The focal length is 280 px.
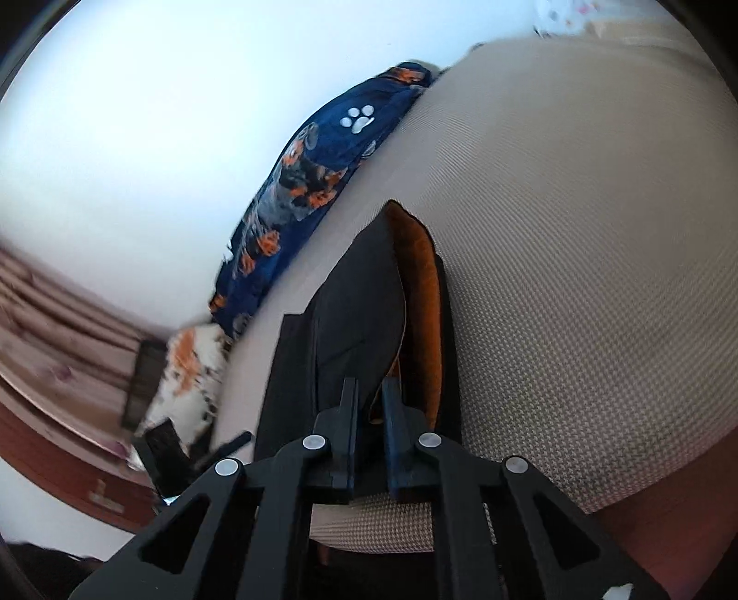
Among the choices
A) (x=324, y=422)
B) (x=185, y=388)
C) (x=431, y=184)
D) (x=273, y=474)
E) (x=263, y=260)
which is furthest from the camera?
(x=185, y=388)

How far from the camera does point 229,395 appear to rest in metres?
0.680

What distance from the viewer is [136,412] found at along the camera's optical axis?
885 millimetres

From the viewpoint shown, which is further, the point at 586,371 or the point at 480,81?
the point at 480,81

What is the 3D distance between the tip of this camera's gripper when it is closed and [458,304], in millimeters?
82

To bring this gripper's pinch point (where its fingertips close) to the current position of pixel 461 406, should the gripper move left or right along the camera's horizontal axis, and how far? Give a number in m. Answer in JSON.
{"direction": "right", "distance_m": 0.049}

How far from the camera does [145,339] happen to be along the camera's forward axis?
103.9cm

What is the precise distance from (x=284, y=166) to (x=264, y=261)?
0.774 feet

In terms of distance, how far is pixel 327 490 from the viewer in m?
0.063

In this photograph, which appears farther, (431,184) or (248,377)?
(248,377)

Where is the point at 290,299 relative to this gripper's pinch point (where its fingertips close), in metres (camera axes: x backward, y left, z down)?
(-0.379, 0.139, -0.061)

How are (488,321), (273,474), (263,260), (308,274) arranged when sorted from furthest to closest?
(263,260) > (308,274) > (488,321) > (273,474)

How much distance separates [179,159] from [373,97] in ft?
1.812

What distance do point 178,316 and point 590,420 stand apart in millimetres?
1335

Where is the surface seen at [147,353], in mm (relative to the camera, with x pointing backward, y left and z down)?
(-1022, 1013, 189)

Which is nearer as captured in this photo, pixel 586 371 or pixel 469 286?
pixel 586 371

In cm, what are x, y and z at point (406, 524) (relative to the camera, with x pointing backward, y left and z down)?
(-12.1, -2.2, 11.4)

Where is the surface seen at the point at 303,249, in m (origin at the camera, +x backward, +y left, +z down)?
(-0.599, 0.136, -0.136)

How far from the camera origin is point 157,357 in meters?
1.046

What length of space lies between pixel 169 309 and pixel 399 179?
3.739ft

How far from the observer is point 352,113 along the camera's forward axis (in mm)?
452

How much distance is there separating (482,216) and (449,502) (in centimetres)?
18.4

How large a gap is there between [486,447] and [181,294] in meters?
1.169

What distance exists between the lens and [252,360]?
0.578 meters

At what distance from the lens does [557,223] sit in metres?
0.127

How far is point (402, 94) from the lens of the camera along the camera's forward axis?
1.388 feet

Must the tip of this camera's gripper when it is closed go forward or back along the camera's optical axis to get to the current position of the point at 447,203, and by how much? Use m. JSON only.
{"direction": "forward", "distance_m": 0.094}
